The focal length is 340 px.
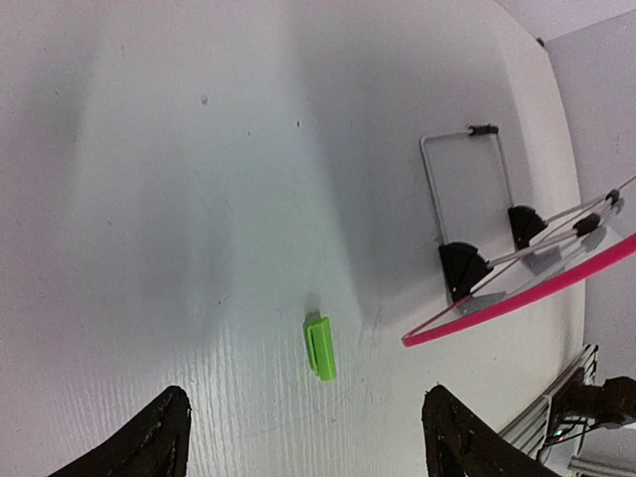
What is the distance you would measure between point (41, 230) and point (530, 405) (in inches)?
23.41

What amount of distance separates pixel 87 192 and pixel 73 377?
0.098 m

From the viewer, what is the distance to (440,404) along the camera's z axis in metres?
0.083

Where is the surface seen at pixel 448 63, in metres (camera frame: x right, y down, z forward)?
(0.157, -0.191, 0.328)

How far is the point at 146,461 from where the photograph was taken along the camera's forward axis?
0.062 meters

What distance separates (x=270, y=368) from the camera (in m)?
0.193

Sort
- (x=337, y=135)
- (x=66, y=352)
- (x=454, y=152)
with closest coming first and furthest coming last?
(x=66, y=352)
(x=337, y=135)
(x=454, y=152)

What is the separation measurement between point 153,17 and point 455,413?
251mm

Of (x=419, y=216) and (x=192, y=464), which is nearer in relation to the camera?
(x=192, y=464)

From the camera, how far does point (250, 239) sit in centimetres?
19.5

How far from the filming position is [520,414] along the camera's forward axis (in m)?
0.369

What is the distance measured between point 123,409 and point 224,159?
0.154 m

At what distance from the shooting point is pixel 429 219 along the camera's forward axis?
27.8 cm

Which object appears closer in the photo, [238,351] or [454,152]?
[238,351]

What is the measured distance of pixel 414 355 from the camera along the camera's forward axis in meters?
0.256

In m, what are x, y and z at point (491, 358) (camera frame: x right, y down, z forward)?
(0.202, 0.140, 0.322)

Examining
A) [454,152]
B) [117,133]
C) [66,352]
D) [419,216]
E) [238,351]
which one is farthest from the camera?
[454,152]

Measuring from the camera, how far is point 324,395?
21.0 cm

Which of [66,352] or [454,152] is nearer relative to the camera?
[66,352]

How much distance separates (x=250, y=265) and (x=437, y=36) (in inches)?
13.10

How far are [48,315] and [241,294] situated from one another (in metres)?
0.110

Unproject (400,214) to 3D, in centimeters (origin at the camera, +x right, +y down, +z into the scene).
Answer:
(7.2, -1.4, 26.0)

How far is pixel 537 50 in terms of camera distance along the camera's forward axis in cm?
55.4
